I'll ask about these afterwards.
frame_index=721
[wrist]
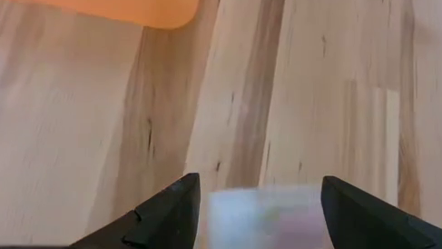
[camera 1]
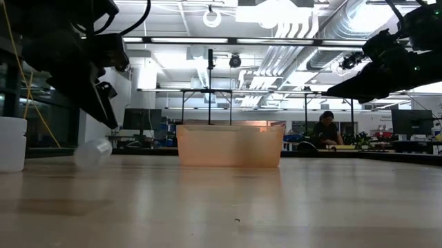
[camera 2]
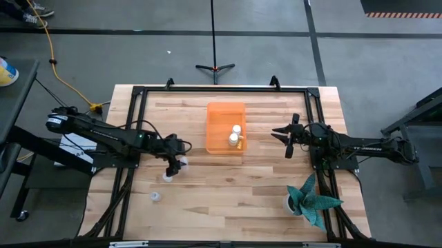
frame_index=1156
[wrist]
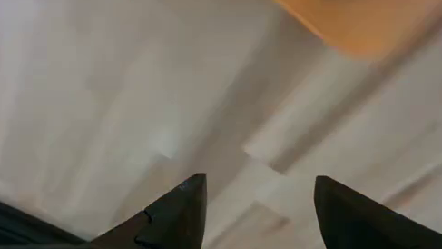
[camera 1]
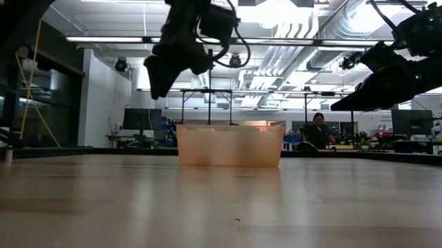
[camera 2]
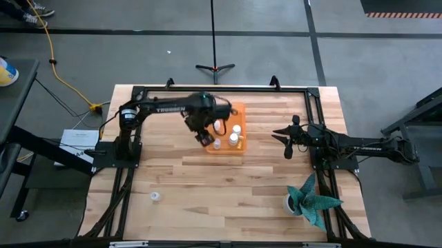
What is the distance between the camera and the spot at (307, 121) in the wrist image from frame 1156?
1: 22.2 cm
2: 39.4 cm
1
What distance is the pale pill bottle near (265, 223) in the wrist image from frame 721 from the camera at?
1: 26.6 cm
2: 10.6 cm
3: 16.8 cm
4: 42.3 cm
3
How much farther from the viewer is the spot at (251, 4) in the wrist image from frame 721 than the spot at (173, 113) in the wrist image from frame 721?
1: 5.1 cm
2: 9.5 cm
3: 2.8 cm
3
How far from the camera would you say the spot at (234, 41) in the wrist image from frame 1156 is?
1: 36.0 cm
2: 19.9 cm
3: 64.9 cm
2
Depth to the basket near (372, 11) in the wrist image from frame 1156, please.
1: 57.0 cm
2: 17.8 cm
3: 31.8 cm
2
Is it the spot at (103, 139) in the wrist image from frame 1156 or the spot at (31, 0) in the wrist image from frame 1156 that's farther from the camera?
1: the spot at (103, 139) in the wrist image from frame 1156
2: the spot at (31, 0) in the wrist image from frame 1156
1
